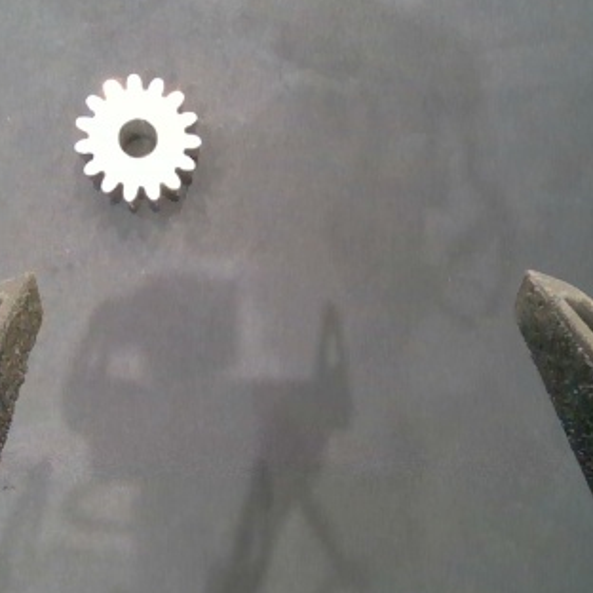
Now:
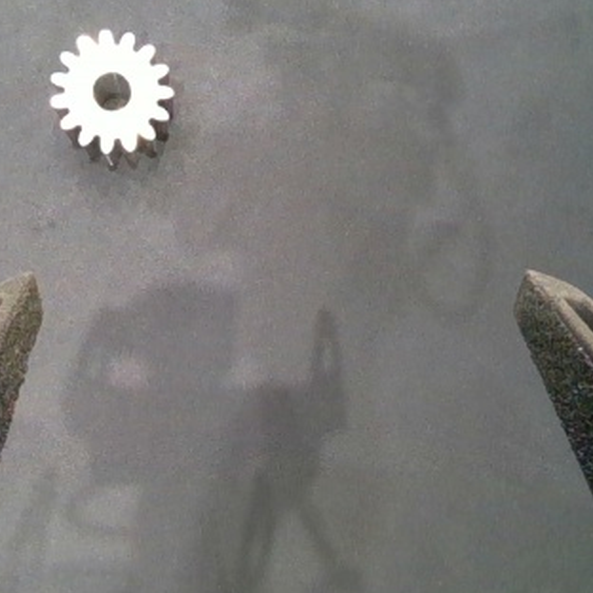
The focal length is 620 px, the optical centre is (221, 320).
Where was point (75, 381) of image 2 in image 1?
[86, 425]
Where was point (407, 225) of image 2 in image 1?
[431, 280]
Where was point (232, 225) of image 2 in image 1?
[253, 273]
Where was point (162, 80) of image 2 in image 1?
[189, 129]
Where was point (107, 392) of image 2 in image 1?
[118, 438]
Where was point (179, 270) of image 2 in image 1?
[197, 317]
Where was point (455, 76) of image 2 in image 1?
[487, 131]
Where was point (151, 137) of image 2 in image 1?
[175, 186]
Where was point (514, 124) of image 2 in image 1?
[545, 181]
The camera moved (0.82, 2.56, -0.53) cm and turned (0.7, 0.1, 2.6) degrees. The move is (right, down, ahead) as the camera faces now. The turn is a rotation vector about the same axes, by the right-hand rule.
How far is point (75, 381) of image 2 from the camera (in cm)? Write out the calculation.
In image 1: (86, 425)
Lens distortion: small
Without the rotation = (86, 425) rotated by (-0.7, -0.1, -2.6) degrees = (90, 439)
Parallax in y = 439 - 381 = 58 px
Pixels from centre = 439 - 320 = 119 px
Depth = (focal length * move down - pixels from centre * move ahead) / parallax = (620 * 2.56 - 119 * (-0.53)) / 58 = (1587.2 - (-63.07)) / 58 = 1650.27 / 58 = 28.5 cm
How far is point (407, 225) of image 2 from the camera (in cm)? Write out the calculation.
In image 1: (431, 280)
Lens distortion: small
Without the rotation = (431, 280) rotated by (-0.7, -0.1, -2.6) degrees = (428, 278)
Parallax in y = 278 - 225 = 53 px
Pixels from centre = 278 - 320 = -42 px
Depth = (focal length * move down - pixels from centre * move ahead) / parallax = (620 * 2.56 - (-42) * (-0.53)) / 53 = (1587.2 - 22.26) / 53 = 1564.94 / 53 = 29.5 cm
